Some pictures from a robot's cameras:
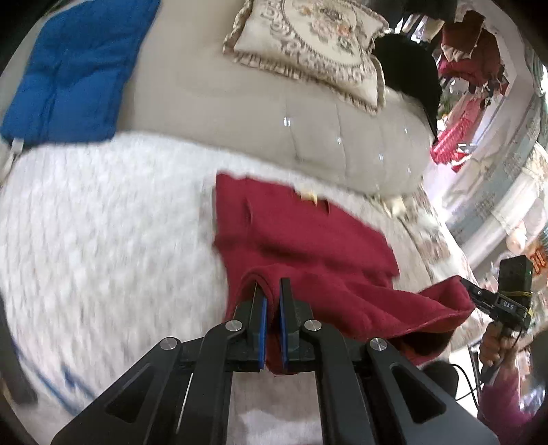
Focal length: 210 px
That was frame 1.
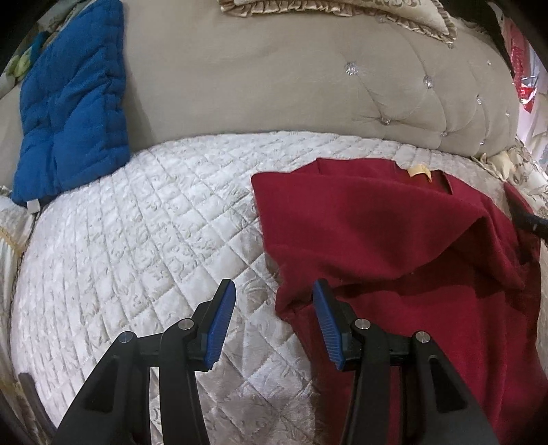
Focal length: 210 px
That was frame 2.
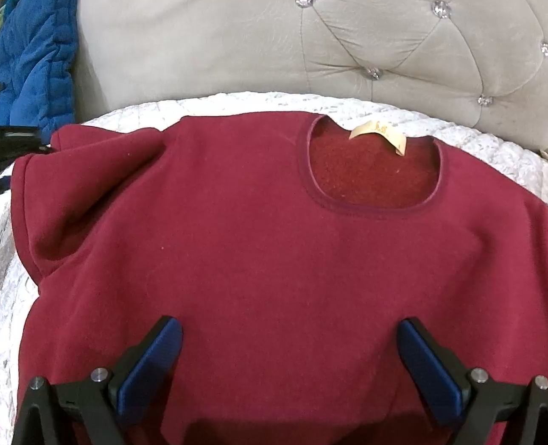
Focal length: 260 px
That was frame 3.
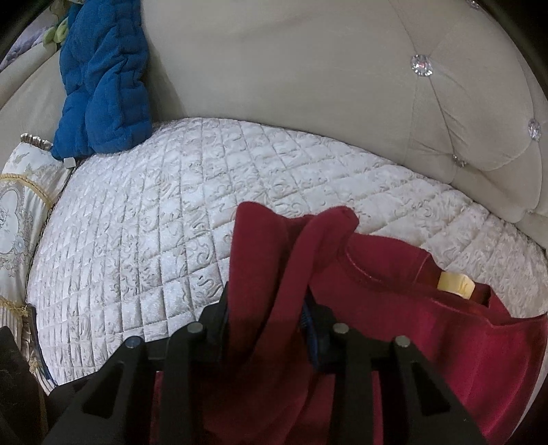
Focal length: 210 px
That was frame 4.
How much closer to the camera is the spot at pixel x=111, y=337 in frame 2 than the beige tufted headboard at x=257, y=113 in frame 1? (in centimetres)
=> 33.3 cm
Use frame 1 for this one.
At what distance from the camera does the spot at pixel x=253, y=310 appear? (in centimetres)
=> 9.0 cm
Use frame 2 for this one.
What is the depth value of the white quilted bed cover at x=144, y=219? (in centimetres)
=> 22.2 cm
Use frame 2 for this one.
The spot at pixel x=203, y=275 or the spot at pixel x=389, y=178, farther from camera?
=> the spot at pixel x=389, y=178
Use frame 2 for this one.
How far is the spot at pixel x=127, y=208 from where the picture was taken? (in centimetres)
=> 23.6 cm
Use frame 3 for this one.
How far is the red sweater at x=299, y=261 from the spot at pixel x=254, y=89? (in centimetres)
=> 28.6 cm
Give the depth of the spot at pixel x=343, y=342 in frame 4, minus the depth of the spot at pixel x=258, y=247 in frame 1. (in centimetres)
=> -23.7 cm
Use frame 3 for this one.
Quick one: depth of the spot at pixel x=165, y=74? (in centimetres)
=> 33.7 cm
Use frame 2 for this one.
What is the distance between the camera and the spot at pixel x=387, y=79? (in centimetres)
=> 25.5 cm
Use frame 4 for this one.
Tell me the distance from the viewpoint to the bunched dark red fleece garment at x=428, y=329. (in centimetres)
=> 11.8 cm
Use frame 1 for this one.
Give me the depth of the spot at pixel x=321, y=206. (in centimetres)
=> 46.7 cm
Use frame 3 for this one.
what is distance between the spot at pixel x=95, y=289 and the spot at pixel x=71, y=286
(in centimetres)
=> 2.5 cm
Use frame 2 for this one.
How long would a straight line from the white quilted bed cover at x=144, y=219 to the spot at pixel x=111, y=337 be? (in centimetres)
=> 14.5 cm
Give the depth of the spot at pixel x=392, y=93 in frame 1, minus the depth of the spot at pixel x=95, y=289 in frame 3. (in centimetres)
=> 43.9 cm
